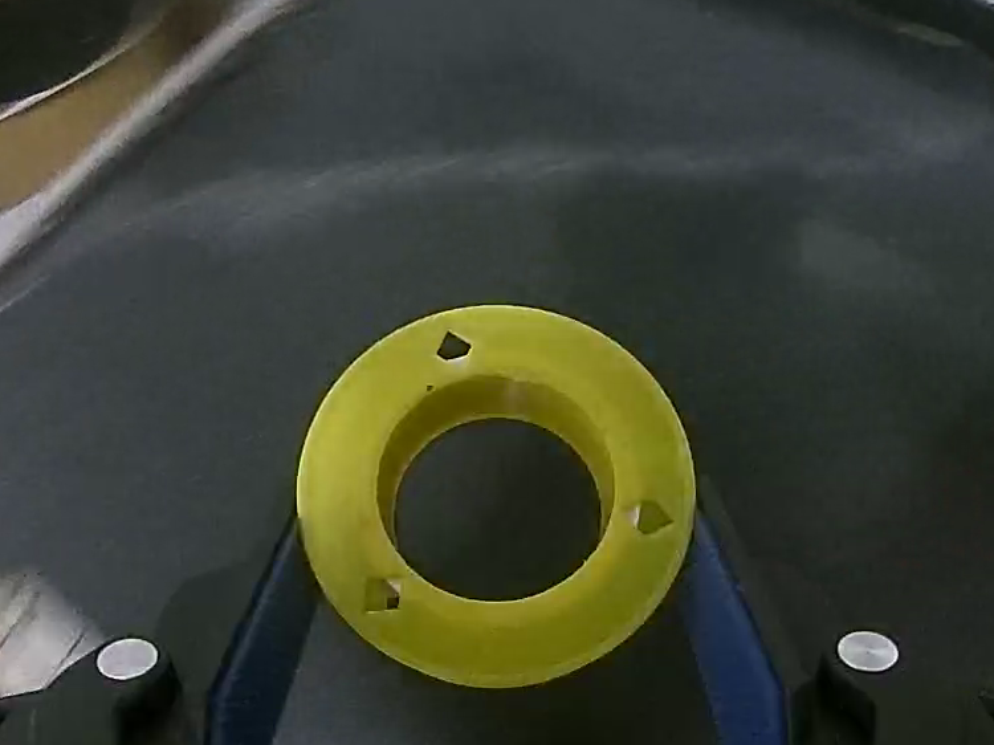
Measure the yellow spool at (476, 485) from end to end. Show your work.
Real size: about 5.6 cm
Edges: (319, 407), (670, 582)
Size in the image = sqrt((670 - 319)^2 + (582 - 407)^2) = 392 px
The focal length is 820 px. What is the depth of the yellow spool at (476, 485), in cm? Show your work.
Depth = focal length * real size / size in the image = 820 * 5.6 / 392 = 11.7 cm
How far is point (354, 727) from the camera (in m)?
0.239
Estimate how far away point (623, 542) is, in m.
0.109
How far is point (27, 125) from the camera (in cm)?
47.8
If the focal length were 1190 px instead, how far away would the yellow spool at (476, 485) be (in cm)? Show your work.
Depth = focal length * real size / size in the image = 1190 * 5.6 / 392 = 17.0 cm
